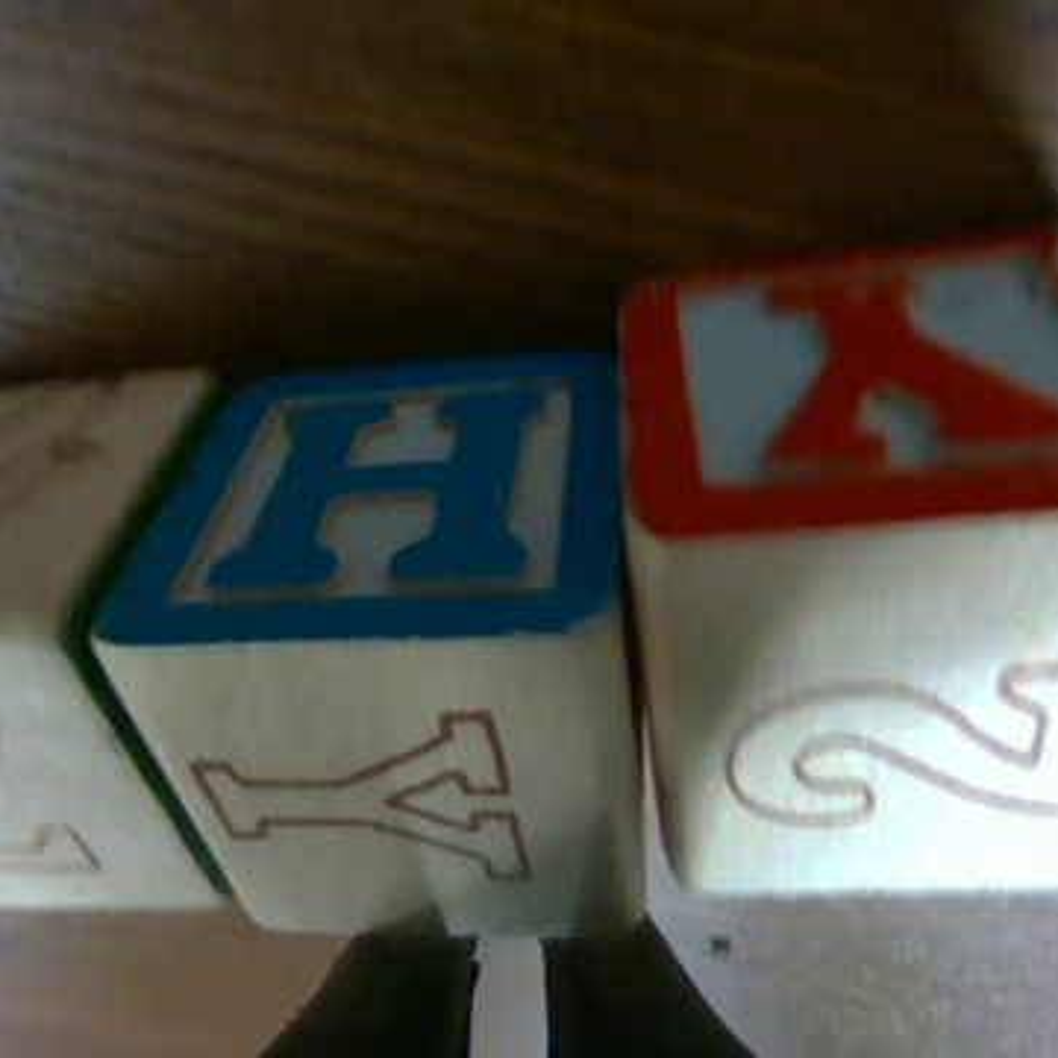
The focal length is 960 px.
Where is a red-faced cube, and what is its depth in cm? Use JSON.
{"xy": [974, 501], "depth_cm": 4.4}
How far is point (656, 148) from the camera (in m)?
0.062
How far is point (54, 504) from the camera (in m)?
0.063
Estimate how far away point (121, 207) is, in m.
0.068
